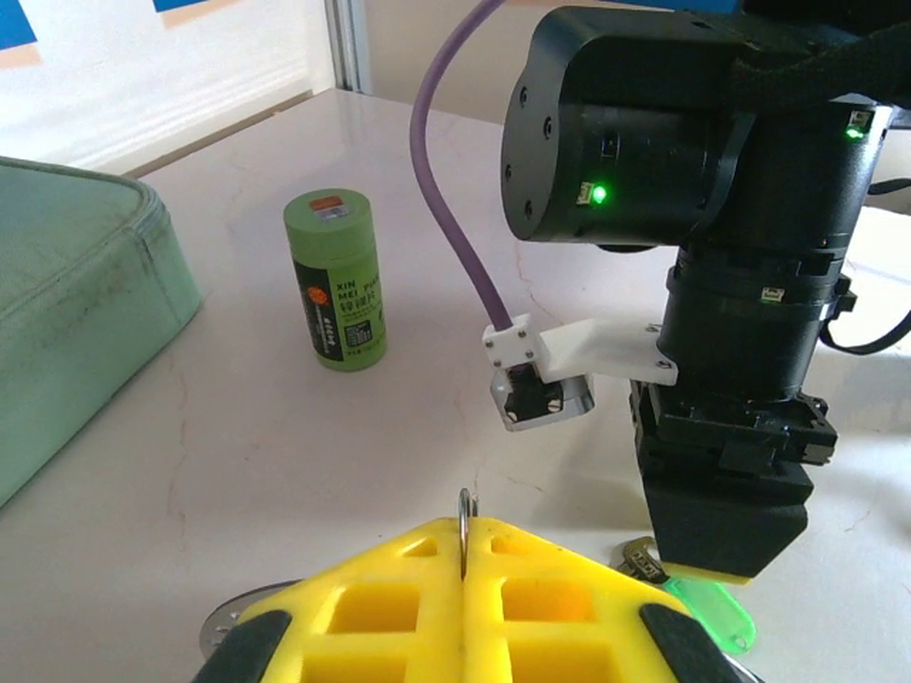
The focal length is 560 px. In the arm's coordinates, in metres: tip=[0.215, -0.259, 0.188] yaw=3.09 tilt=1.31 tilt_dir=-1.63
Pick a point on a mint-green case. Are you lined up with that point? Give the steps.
Mint-green case: pixel (100, 290)
Spot straight below the gripper: below the image
Gap right in the image ≈ -0.209 m
Gap up in the image ≈ 0.214 m
Image right, in the arm's axes = (cos(yaw), sin(yaw)) = (cos(3.09), sin(3.09)) = (-0.999, 0.052)
Image up, in the arm's axes = (-sin(yaw), cos(yaw)) = (-0.052, -0.999)
Move = gap right × image right + gap up × image up = -0.209 × (-0.999, 0.052) + 0.214 × (-0.052, -0.999) = (0.198, -0.225) m
Goal = tip + move = (0.215, -0.259) + (0.198, -0.225) = (0.413, -0.484) m
Length of the move = √(0.198² + (-0.225)²) = 0.300 m
Lined up (within 0.02 m)? 0.300 ≥ 0.02, so no
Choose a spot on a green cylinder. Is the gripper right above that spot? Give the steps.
Green cylinder: pixel (328, 221)
Spot straight below the gripper: below the image
Gap right in the image ≈ -0.073 m
Gap up in the image ≈ 0.228 m
Image right, in the arm's axes = (cos(yaw), sin(yaw)) = (cos(3.09), sin(3.09)) = (-0.999, 0.052)
Image up, in the arm's axes = (-sin(yaw), cos(yaw)) = (-0.052, -0.999)
Move = gap right × image right + gap up × image up = -0.073 × (-0.999, 0.052) + 0.228 × (-0.052, -0.999) = (0.061, -0.232) m
Goal = tip + move = (0.215, -0.259) + (0.061, -0.232) = (0.276, -0.491) m
Length of the move = √(0.061² + (-0.232)²) = 0.240 m
Lined up (within 0.02 m)? 0.240 ≥ 0.02, so no
